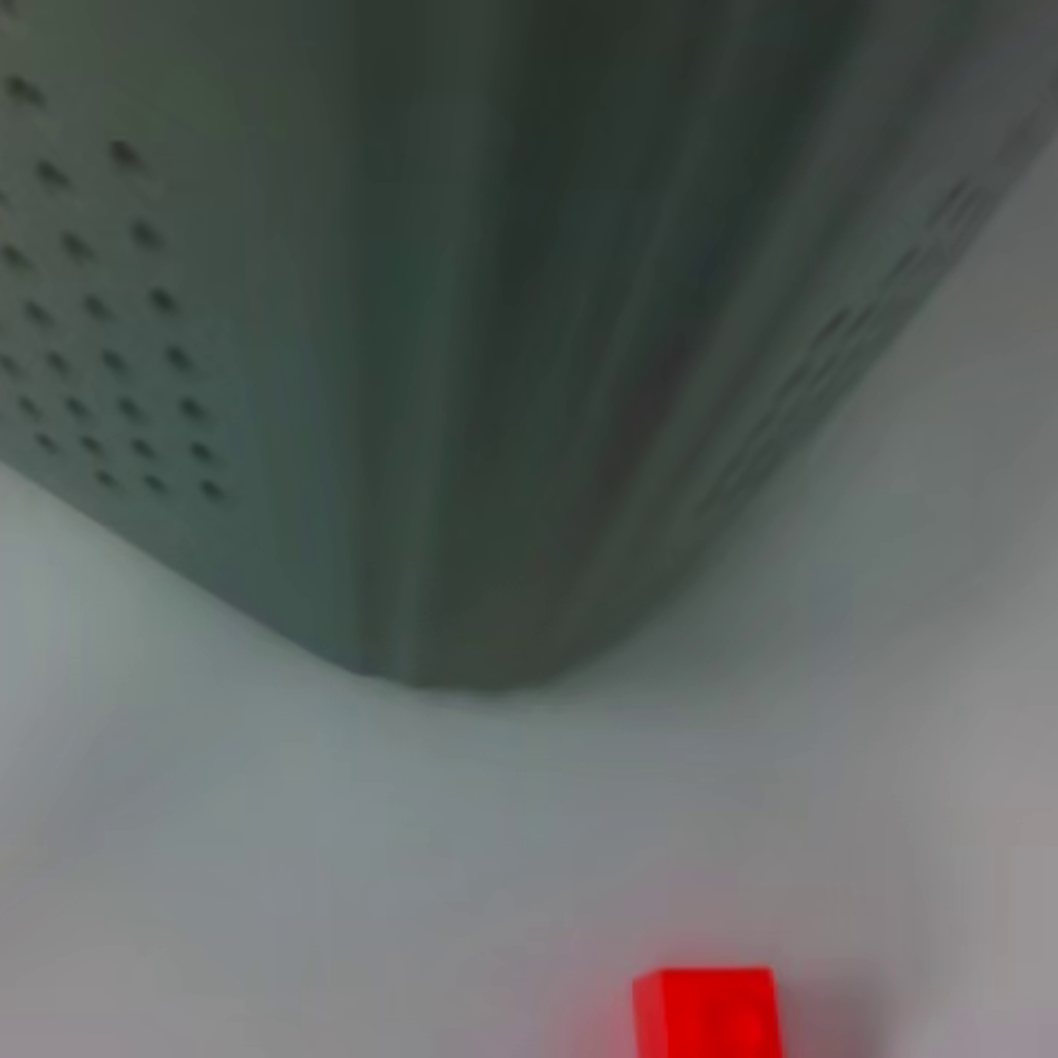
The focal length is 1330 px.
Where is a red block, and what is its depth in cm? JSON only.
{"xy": [706, 1021], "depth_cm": 18.4}
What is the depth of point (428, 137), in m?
0.09
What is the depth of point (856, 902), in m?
0.21
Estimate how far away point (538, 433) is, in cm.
12.0
